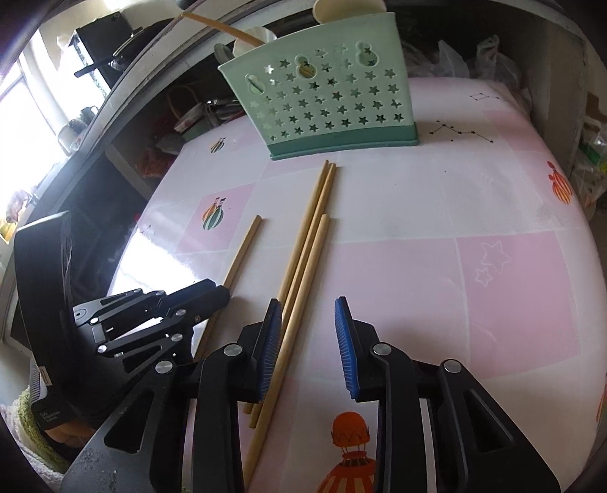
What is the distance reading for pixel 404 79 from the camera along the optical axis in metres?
0.15

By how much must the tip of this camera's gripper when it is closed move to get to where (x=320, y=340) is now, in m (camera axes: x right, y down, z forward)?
(0.005, 0.021, 0.008)

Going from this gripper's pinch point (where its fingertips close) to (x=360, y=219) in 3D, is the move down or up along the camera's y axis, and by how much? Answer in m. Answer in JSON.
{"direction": "up", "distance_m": 0.060}

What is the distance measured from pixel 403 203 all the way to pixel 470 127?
0.15m

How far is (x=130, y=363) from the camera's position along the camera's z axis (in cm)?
8.3

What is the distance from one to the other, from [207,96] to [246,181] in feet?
3.30

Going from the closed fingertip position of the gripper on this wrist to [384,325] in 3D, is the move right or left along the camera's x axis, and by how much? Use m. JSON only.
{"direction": "right", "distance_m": 0.043}

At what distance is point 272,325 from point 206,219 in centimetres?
21.1

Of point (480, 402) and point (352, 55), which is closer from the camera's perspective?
point (480, 402)

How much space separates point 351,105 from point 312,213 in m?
0.12

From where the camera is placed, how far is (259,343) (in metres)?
0.08

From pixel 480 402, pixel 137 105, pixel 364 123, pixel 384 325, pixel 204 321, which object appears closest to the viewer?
pixel 480 402

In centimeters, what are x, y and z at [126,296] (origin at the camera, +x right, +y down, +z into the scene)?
(-15.0, 3.9, 14.4)

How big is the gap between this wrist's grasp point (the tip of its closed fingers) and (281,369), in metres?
0.04

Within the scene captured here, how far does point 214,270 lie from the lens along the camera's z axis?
206mm

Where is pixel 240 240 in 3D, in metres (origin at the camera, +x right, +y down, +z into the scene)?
(-0.067, -0.008, 0.217)

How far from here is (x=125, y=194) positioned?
33.22 inches

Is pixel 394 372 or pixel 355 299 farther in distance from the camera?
pixel 355 299

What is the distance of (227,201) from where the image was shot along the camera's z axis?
265mm

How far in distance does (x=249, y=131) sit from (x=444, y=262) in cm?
38.0

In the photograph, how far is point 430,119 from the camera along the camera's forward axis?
0.740 ft

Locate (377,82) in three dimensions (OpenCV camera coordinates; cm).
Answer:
(6.1, -15.2, 16.6)

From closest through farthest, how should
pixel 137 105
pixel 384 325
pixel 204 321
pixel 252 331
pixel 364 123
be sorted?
pixel 252 331, pixel 384 325, pixel 204 321, pixel 364 123, pixel 137 105

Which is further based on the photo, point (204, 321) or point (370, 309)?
point (204, 321)

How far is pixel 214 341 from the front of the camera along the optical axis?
162 millimetres

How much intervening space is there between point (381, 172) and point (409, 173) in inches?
1.05

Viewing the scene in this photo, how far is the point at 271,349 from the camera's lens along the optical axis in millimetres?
88
